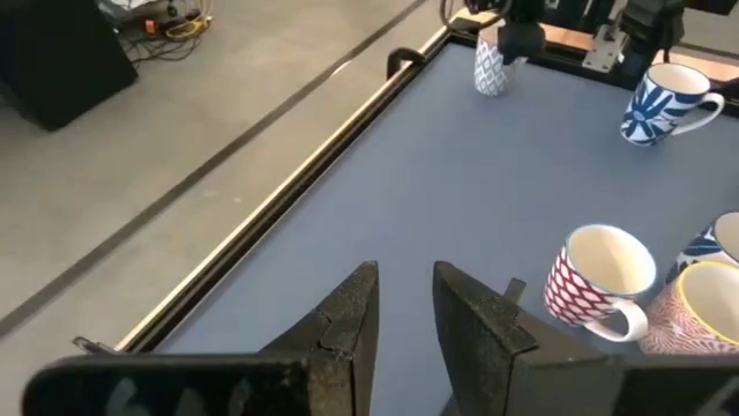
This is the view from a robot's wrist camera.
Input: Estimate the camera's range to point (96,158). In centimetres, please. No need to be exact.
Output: 197 cm
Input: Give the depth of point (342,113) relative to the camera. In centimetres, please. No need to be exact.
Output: 211 cm
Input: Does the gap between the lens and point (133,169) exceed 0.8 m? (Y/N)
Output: Y
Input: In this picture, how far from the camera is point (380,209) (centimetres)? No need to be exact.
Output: 56 cm
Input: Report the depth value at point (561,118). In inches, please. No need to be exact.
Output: 26 in
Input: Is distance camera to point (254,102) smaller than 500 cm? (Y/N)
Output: Y
